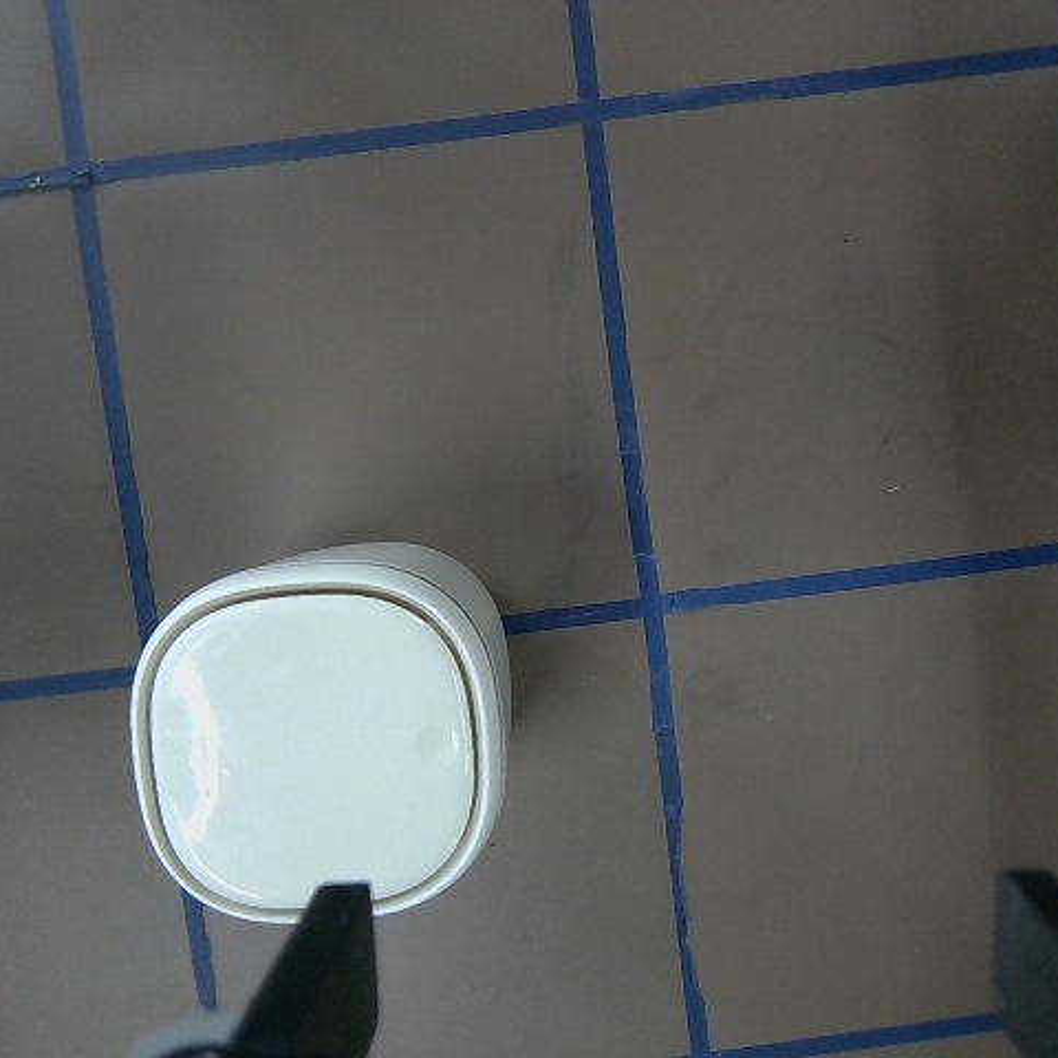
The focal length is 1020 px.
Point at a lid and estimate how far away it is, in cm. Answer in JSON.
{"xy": [311, 728], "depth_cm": 36.5}
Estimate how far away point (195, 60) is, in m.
0.471
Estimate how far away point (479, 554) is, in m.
0.495
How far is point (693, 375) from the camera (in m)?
0.491
